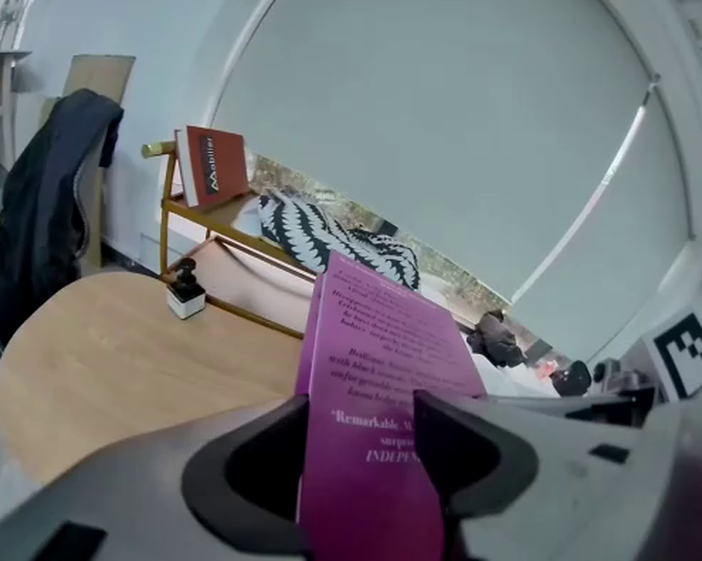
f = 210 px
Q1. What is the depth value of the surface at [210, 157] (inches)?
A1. 16.1 inches

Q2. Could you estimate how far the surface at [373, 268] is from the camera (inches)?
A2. 17.1 inches

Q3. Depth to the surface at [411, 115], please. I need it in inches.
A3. 26.7 inches

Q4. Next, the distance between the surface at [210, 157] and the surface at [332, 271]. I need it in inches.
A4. 19.4 inches

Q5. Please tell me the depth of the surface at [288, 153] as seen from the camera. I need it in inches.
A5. 30.5 inches

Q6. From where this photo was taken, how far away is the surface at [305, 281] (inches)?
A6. 32.2 inches

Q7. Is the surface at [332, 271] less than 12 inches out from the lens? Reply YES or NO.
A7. YES

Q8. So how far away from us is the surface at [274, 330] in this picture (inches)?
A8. 21.5 inches

